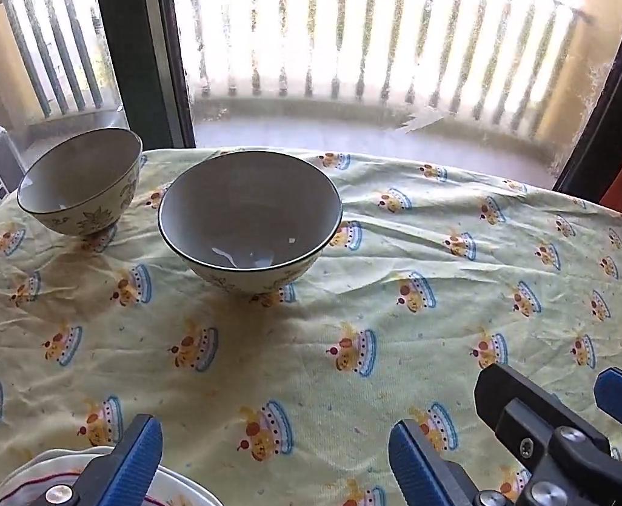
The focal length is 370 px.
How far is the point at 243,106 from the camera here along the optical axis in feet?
6.468

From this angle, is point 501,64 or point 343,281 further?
point 501,64

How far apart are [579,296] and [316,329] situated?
11.63 inches

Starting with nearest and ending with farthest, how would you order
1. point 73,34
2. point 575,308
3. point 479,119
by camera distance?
1. point 575,308
2. point 73,34
3. point 479,119

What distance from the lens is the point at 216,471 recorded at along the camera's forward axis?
0.197 metres

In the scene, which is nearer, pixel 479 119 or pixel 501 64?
pixel 501 64

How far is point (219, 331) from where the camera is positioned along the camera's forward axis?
0.266m

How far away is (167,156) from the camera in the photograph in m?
0.407

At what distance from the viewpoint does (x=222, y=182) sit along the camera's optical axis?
0.960 feet

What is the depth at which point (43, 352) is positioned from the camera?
0.785 feet

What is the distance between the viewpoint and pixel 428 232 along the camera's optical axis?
353 mm

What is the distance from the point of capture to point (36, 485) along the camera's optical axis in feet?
0.440

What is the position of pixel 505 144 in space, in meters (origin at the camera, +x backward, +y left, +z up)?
(-2.016, -1.196, 0.709)

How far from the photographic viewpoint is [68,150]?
12.57 inches

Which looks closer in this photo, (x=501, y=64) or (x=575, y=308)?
(x=575, y=308)

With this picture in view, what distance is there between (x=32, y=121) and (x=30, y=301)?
243.0 centimetres

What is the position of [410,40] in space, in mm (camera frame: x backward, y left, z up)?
(-1700, -540, 1138)

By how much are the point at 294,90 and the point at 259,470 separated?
6.764ft

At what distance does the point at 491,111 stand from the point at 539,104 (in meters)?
0.341

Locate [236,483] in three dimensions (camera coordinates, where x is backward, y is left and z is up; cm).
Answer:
(-19.5, 4.4, -14.1)

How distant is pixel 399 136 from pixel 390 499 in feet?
6.271

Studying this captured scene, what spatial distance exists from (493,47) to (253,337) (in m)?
2.128

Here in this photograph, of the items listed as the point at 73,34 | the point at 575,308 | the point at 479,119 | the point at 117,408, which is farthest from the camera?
the point at 479,119
